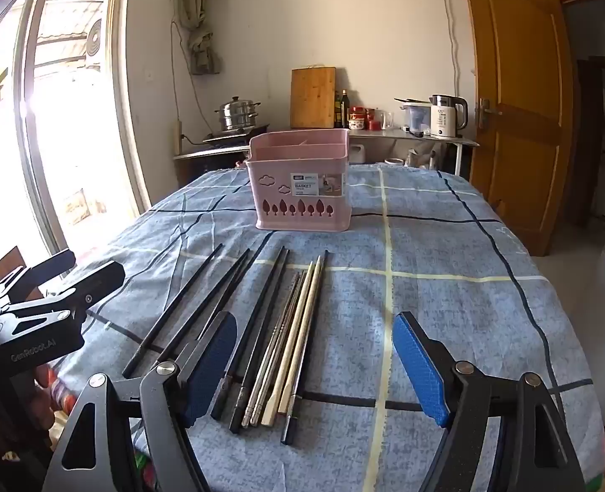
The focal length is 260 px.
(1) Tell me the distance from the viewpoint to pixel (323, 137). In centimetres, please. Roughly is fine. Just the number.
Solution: 40
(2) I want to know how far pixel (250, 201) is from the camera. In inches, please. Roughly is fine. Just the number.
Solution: 20
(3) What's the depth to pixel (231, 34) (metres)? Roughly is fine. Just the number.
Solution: 1.40
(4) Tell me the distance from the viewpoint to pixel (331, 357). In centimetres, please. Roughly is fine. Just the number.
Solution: 19
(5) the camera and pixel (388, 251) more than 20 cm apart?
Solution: yes
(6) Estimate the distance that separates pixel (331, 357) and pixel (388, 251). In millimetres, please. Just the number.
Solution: 169
